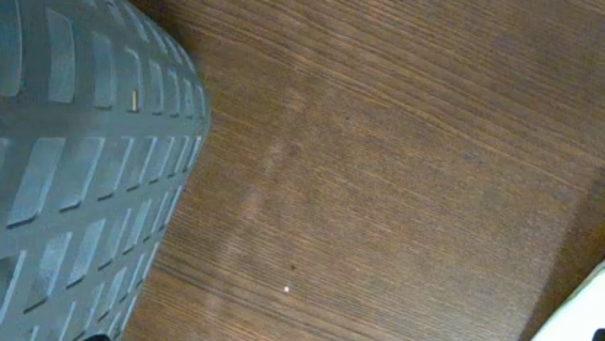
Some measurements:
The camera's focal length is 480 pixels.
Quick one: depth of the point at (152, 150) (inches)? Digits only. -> 8
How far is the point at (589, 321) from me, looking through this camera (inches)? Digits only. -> 10
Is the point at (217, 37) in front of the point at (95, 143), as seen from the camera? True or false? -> false
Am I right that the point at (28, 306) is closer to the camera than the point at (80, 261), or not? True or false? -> true
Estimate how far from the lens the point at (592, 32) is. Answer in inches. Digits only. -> 11
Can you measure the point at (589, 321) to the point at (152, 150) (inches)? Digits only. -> 10
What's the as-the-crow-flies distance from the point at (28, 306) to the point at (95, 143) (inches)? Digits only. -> 2
